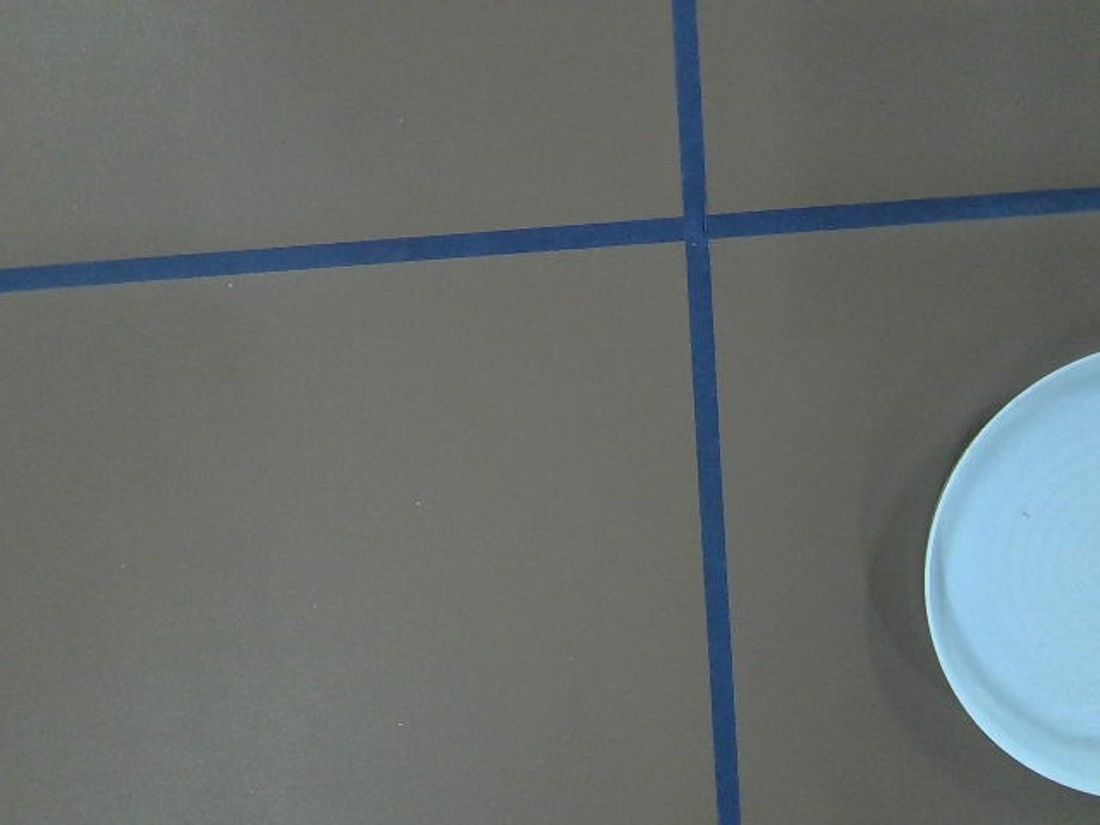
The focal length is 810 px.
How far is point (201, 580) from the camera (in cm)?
36.7
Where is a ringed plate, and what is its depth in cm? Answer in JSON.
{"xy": [1032, 586], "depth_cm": 33.9}
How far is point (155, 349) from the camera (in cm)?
36.1
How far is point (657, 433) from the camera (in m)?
0.352
